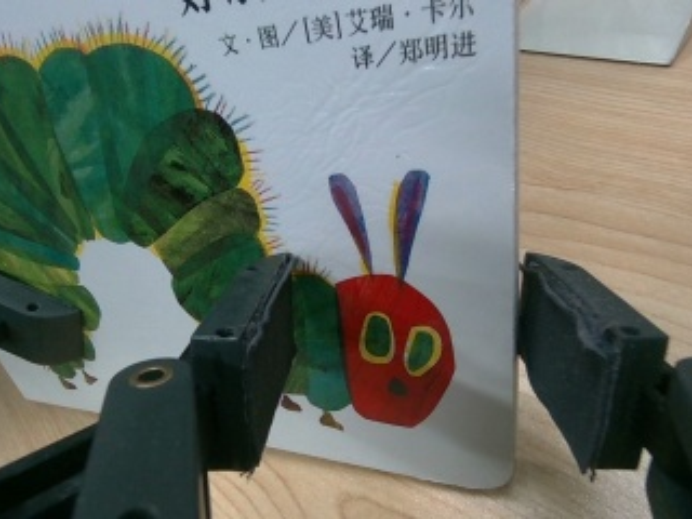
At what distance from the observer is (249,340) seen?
70mm

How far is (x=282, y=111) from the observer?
0.083 meters

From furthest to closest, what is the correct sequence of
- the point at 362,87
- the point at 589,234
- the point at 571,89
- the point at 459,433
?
the point at 571,89 > the point at 589,234 > the point at 459,433 > the point at 362,87

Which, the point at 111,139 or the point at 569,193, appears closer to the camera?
the point at 111,139

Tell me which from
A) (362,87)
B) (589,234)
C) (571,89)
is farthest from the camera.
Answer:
(571,89)

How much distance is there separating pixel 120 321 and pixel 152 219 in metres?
0.040

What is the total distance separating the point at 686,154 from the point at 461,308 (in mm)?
133

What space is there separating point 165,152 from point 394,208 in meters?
0.048

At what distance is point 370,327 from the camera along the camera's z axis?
9.4cm

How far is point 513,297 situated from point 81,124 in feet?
0.309

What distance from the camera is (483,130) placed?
0.073 m

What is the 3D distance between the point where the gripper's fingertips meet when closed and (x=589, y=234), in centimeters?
8.2

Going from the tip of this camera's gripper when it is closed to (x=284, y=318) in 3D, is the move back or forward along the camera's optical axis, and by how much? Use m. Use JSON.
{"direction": "back", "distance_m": 0.025}

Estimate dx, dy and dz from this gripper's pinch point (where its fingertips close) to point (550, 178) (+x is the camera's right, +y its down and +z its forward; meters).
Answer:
(0.064, -0.039, 0.063)

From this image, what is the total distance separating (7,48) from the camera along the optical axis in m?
0.098

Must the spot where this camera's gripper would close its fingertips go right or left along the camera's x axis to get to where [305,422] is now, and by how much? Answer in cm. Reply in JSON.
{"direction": "left", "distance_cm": 2.3}

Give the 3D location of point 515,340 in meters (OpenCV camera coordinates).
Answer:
(0.032, 0.015, 0.086)

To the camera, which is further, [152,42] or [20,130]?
[20,130]

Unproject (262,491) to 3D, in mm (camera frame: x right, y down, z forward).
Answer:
(-24, 68, 138)

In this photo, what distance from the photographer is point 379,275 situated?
0.291 ft

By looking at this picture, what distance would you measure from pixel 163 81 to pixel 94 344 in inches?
3.55

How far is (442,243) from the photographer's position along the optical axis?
0.082m

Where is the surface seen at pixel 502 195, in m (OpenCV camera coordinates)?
(0.026, -0.011, 0.076)

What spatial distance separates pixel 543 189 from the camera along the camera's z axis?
17.3 cm

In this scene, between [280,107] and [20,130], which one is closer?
[280,107]

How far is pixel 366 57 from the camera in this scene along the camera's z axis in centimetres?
7.3

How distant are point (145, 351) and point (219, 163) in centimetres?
6.7
